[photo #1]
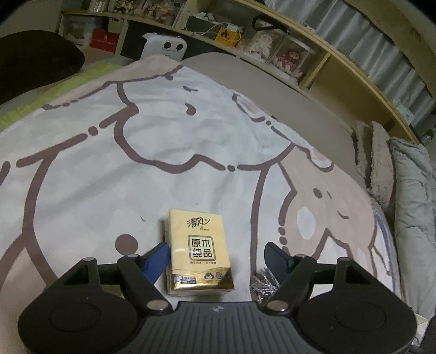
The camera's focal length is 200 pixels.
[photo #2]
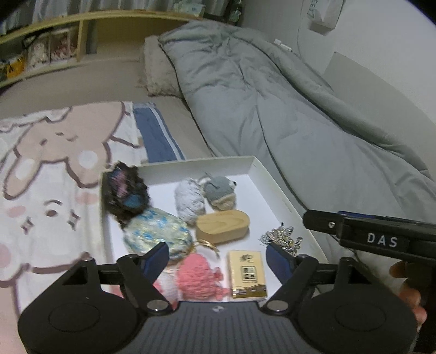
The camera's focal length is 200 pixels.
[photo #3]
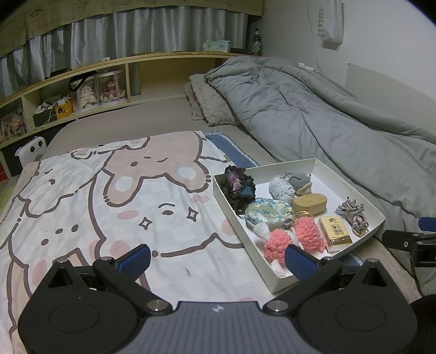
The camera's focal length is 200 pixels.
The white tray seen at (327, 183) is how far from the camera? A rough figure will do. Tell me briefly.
It's 50cm away.
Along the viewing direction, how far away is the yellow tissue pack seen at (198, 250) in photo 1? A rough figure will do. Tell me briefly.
16cm or so.
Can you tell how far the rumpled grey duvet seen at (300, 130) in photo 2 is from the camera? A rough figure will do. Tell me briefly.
41cm or so.
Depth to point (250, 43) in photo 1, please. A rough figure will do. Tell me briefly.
Estimated at 78cm.
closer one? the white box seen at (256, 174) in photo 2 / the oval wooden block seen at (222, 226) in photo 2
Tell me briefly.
The oval wooden block.
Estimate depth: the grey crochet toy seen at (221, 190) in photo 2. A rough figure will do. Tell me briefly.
34cm or so.
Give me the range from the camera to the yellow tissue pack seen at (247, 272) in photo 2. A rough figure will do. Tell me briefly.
Roughly 27cm from the viewpoint.
